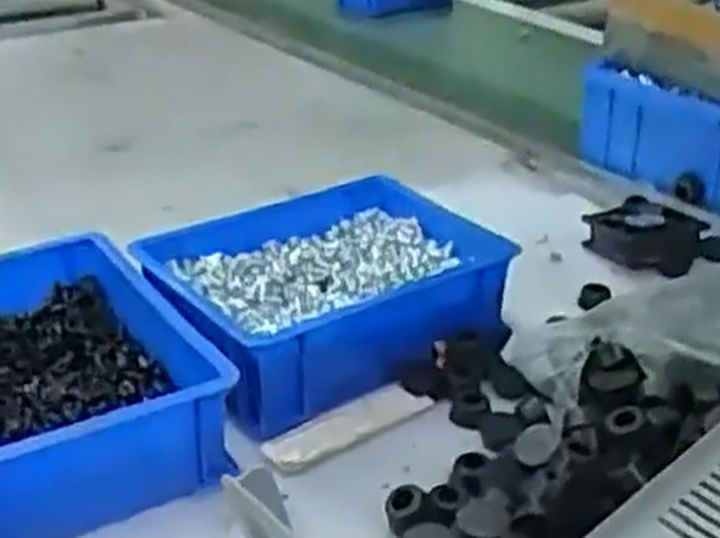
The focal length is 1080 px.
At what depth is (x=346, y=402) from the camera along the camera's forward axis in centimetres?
62.9

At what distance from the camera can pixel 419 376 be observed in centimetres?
65.2

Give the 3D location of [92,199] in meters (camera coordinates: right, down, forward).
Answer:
(-0.250, -0.065, 1.044)

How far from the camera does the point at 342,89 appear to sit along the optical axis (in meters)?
1.175

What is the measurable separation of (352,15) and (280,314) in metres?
0.911

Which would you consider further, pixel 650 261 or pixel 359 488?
pixel 650 261

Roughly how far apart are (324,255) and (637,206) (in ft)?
0.867

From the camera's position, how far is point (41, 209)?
1060mm

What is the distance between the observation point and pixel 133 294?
63.2 cm

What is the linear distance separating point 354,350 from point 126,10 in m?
0.966

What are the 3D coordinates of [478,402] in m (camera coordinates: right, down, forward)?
(0.068, 0.076, 0.612)

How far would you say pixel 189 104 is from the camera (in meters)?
1.010

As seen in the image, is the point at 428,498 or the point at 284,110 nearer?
the point at 428,498

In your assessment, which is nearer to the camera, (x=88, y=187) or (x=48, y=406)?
(x=48, y=406)

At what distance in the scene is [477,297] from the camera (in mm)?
651

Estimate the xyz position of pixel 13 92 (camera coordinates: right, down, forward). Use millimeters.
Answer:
(-342, -175, 1110)

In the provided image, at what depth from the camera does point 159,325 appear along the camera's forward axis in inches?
24.32

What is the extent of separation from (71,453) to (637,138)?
59.2cm

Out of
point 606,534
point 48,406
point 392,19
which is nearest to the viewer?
point 606,534

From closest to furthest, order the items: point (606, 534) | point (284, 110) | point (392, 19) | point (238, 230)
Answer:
point (606, 534) < point (238, 230) < point (284, 110) < point (392, 19)

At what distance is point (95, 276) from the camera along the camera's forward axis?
0.671 meters

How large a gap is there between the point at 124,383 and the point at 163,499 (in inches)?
3.09

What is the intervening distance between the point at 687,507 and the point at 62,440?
0.913 feet
